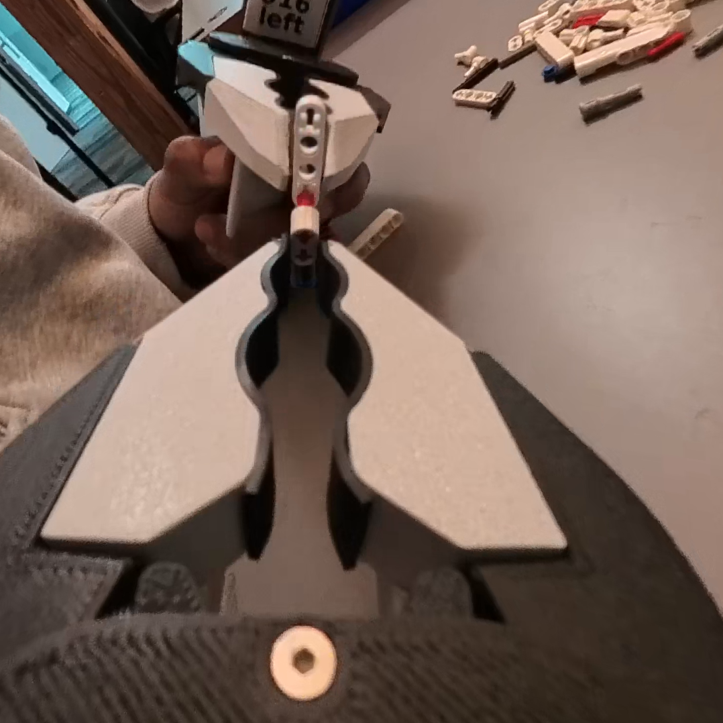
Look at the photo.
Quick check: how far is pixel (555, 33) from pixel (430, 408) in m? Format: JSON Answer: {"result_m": 0.294}
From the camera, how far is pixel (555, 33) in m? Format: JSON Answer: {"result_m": 0.289}
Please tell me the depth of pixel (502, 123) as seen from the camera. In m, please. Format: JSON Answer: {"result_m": 0.270}
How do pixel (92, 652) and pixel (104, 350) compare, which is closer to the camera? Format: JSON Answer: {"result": "pixel (92, 652)"}
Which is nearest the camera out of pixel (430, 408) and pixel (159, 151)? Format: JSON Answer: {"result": "pixel (430, 408)"}
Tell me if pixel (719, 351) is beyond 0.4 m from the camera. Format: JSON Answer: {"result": false}
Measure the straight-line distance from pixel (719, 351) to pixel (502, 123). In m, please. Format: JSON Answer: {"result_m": 0.162}
